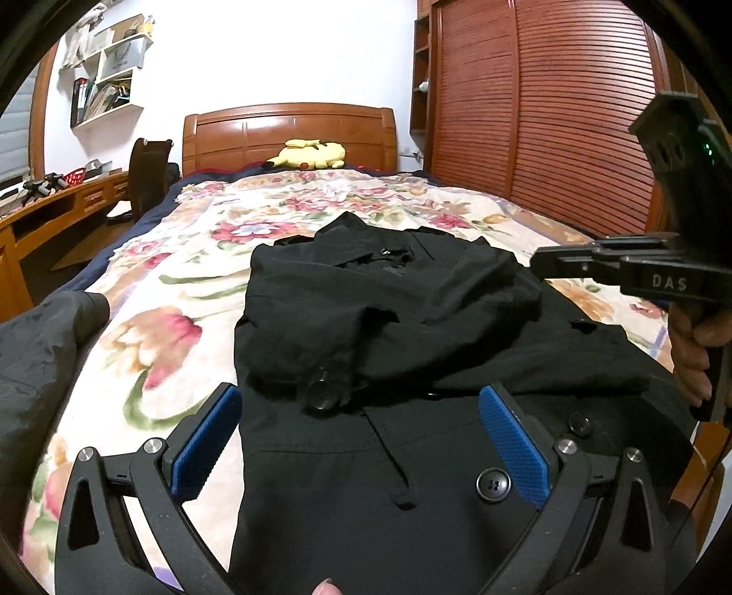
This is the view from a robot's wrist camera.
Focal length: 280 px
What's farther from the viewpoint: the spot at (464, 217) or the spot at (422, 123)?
spot at (422, 123)
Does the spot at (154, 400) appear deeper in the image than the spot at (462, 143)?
no
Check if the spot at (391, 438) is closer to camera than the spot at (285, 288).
yes
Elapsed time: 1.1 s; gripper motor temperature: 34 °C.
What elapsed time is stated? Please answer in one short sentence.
The stated elapsed time is 1.1 s.
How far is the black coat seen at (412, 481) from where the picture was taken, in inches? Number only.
6
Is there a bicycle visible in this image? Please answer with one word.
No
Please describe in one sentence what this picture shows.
The picture shows a bedroom in which a black garment is spread on a bed with floral bedding, with a gripper with blue pads in the foreground, a second black device held by a hand on the right, and a yellow plush item near the wooden headboard.
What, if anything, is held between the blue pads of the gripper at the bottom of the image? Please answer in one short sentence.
The gripper is open and holds nothing between its blue pads.
